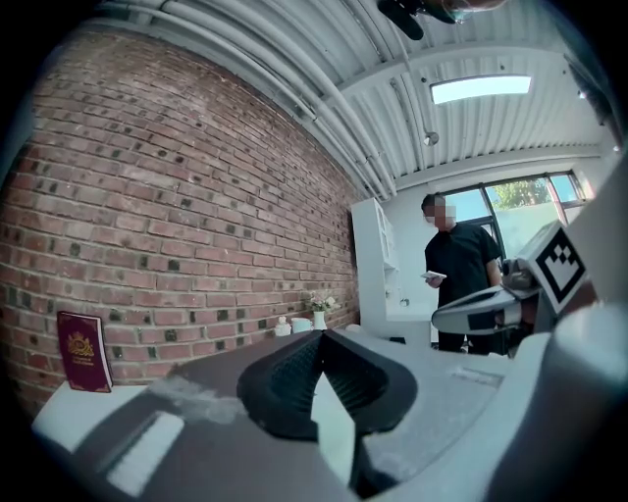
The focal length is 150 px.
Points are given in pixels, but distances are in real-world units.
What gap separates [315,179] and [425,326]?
1429mm

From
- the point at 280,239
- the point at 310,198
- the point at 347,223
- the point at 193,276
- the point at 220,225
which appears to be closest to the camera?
the point at 193,276

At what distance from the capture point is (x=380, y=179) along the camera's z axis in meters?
1.95

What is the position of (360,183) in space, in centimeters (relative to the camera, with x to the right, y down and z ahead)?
(64.5, -108.8, 209.3)

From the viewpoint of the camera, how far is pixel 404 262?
79.38 inches

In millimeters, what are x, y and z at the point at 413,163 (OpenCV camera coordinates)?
(1525, -1472, 1909)

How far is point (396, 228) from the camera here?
217.1 cm

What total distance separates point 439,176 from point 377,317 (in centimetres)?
243.0

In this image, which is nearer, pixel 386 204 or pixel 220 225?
pixel 220 225

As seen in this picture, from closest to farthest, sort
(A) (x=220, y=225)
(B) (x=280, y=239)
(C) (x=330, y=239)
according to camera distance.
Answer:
(A) (x=220, y=225), (B) (x=280, y=239), (C) (x=330, y=239)

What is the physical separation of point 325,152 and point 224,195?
1.27m

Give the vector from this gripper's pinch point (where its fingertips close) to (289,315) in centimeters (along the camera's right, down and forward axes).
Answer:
(-15.6, 26.3, 62.1)

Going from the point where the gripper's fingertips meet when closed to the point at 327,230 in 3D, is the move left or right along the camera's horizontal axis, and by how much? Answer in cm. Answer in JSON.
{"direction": "right", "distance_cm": 6.1}

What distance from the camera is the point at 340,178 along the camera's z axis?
1524 mm

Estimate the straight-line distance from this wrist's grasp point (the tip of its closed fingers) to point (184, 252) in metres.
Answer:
0.56

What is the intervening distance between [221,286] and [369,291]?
1100 millimetres

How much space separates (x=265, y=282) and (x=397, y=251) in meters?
2.05

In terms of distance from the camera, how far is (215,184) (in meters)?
0.52

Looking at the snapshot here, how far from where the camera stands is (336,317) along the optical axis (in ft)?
3.45

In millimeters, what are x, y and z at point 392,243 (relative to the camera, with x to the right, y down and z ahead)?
(892, -134, 1684)

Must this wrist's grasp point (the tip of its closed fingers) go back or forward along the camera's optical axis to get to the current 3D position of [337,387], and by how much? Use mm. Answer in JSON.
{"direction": "back", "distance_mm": 31}

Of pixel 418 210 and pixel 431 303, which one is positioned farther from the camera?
pixel 418 210

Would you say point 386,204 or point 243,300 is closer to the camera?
point 243,300

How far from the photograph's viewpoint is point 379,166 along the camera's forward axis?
1.59 meters

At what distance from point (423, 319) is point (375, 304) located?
405 mm

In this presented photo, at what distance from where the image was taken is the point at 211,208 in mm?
498

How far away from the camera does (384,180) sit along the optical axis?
6.262 ft
